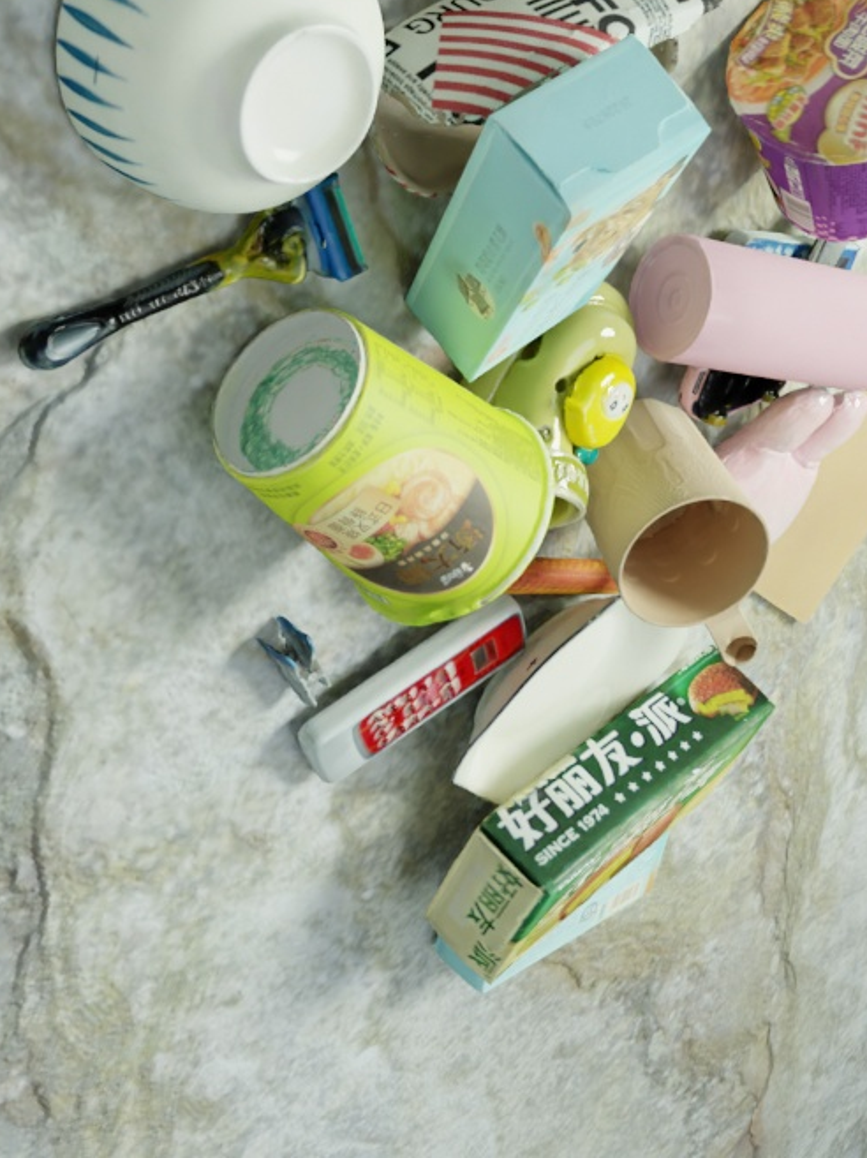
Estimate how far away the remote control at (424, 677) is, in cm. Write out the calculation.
Edge pixels: (307, 760), (521, 613)
True span parallel to the image plane ~ 13.9 cm
Apparent span = sqrt((521 - 307)**2 + (760 - 613)**2) = 260 px
Focal length ~ 1620 px
Distance from the camera = focal length * true span / apparent span = 1620 * 13.9 / 260 = 86.6 cm
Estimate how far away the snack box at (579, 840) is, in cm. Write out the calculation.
Edge pixels: (440, 953), (770, 700)
True span parallel to the image plane ~ 26.2 cm
Apparent span = sqrt((770 - 440)**2 + (953 - 700)**2) = 416 px
Distance from the camera = focal length * true span / apparent span = 1620 * 26.2 / 416 = 102.0 cm
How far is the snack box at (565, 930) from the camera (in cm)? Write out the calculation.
Edge pixels: (434, 948), (667, 846)
True span parallel to the image plane ~ 17.3 cm
Apparent span = sqrt((667 - 434)**2 + (948 - 846)**2) = 254 px
Distance from the camera = focal length * true span / apparent span = 1620 * 17.3 / 254 = 110.3 cm
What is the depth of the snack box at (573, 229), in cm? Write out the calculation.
Edge pixels: (652, 50), (440, 347)
True span parallel to the image plane ~ 15.1 cm
Apparent span = sqrt((652 - 440)**2 + (347 - 50)**2) = 365 px
Distance from the camera = focal length * true span / apparent span = 1620 * 15.1 / 365 = 67.0 cm
